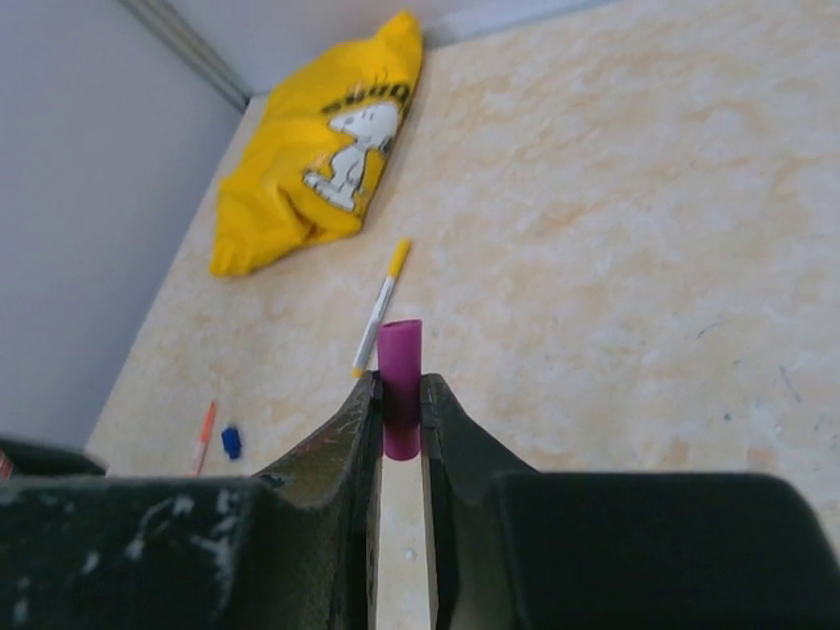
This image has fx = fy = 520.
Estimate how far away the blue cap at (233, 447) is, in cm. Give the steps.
Actual size ~ 3.3 cm
Opposite edges: (228, 427), (236, 459)
Apparent size = sqrt((236 - 228)**2 + (459 - 427)**2) = 33 px
Depth = focal length * actual size / apparent size = 520 * 3.3 / 33 = 52.0 cm
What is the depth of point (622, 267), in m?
0.38
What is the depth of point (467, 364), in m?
0.42
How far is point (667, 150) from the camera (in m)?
0.40
